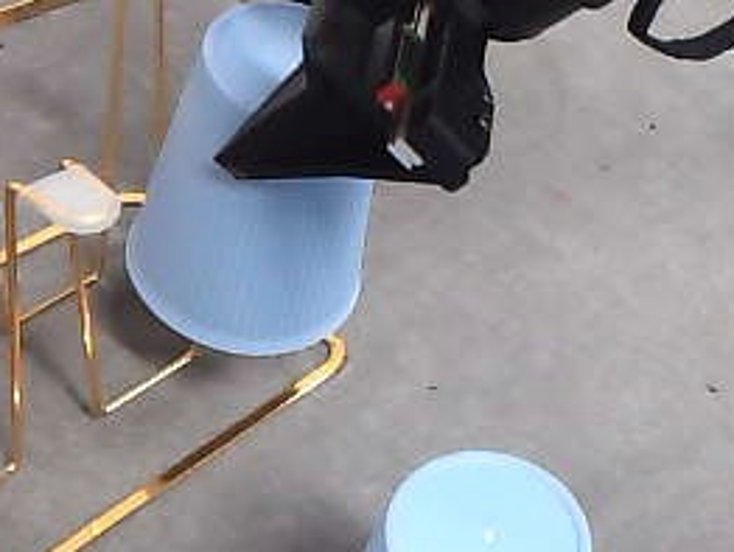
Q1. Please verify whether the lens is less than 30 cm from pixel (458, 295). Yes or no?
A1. No

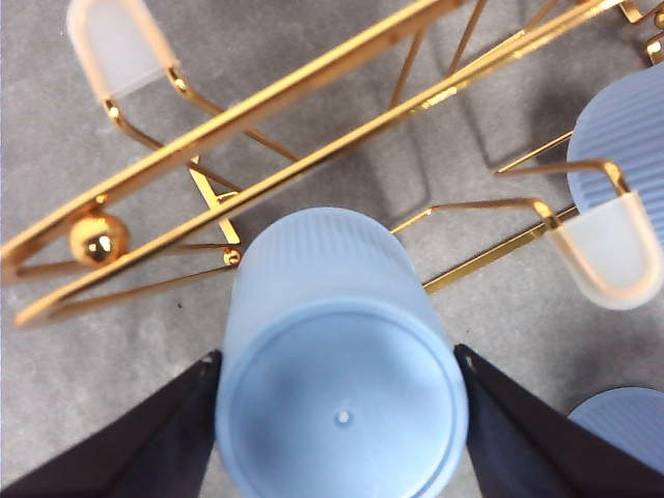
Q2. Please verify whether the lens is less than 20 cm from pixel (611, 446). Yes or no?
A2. Yes

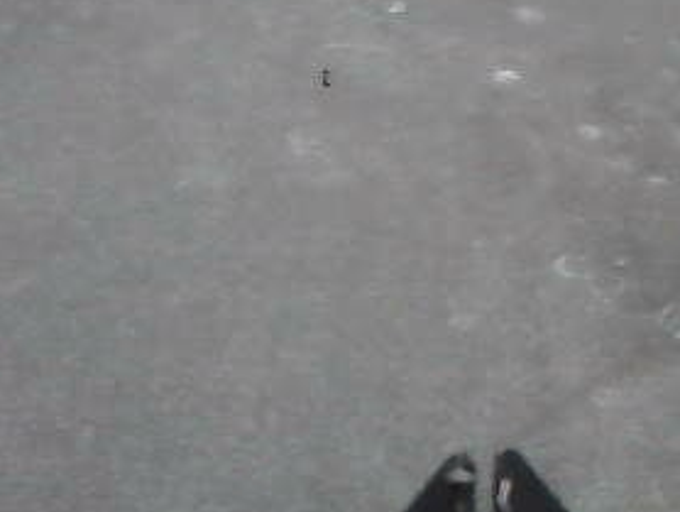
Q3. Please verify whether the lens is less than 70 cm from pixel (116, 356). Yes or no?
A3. Yes

